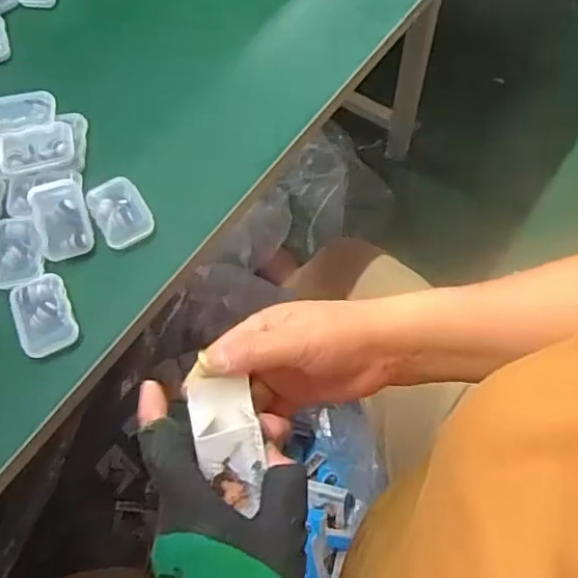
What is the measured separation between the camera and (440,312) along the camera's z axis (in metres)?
0.401

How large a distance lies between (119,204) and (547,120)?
3.957ft

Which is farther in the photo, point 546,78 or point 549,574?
point 546,78

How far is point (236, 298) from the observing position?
87.6cm

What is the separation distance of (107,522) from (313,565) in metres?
0.266

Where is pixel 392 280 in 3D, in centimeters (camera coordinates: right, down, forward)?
(12.3, -1.1, 70.0)

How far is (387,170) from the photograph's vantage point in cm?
127.5

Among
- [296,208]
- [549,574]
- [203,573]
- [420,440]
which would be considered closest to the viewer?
[549,574]

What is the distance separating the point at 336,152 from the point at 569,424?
1.058 metres

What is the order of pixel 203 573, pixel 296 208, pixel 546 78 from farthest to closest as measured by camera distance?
pixel 546 78, pixel 296 208, pixel 203 573

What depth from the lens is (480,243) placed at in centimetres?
127.5

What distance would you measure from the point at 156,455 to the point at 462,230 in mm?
1074

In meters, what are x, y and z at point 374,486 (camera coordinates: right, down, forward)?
(0.110, 0.254, 0.778)

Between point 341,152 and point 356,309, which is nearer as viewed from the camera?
point 356,309

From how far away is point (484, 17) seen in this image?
1417mm

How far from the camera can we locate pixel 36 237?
1.384ft

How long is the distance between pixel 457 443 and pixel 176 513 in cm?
15.7

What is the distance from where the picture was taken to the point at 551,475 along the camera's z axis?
237 millimetres

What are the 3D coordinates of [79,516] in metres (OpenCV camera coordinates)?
(-0.265, 0.287, 0.757)

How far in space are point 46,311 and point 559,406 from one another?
317 millimetres

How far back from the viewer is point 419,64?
4.136 ft

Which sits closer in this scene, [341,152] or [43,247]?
[43,247]

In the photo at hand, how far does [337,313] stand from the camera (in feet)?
1.279
